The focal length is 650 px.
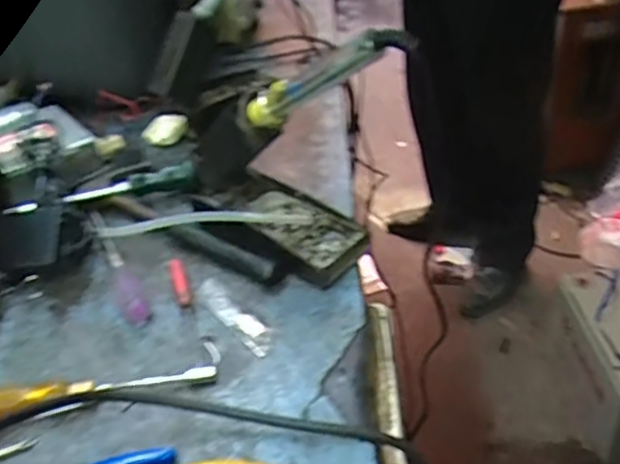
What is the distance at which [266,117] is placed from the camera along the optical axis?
50.3 cm

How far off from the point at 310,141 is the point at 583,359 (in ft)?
2.845

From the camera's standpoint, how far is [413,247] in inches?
74.74

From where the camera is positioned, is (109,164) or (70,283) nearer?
(70,283)

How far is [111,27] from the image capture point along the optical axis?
85.7 centimetres

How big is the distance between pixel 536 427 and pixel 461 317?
33.5 cm

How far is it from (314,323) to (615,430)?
1045 mm

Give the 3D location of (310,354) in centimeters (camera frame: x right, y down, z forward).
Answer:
(0.1, 9.1, 48.0)

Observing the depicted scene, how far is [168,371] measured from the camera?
0.476 metres

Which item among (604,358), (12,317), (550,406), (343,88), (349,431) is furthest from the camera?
(550,406)

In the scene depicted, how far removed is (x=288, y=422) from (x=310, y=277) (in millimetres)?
143

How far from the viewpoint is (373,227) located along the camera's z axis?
192.5 cm

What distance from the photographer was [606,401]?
1271mm

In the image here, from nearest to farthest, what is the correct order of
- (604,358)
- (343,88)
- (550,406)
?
(343,88) < (604,358) < (550,406)

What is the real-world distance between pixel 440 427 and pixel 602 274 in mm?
483

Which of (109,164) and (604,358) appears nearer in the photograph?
(109,164)

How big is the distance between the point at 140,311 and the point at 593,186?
1780 mm

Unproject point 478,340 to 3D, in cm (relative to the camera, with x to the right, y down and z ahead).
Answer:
(39.3, 25.3, 151.1)

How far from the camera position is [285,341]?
49.2 cm

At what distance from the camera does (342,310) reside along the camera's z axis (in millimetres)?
511

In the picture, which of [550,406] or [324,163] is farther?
[550,406]

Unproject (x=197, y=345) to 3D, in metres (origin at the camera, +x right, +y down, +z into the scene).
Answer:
(-0.086, 0.087, 0.494)

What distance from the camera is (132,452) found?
1.362 ft
